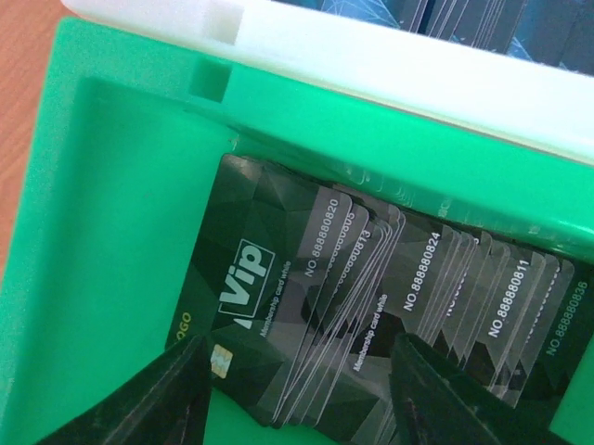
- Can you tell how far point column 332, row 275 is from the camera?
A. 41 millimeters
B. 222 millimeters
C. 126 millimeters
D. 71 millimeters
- C. 126 millimeters
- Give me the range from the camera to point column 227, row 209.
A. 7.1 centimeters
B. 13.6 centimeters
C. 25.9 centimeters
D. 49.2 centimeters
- B. 13.6 centimeters
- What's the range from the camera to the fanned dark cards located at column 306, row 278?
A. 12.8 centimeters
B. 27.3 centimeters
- A. 12.8 centimeters
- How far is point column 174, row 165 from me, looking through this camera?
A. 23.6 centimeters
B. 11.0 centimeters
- B. 11.0 centimeters
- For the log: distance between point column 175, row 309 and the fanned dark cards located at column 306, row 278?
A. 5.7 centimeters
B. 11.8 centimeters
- A. 5.7 centimeters
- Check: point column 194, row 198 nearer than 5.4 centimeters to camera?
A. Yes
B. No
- B. No
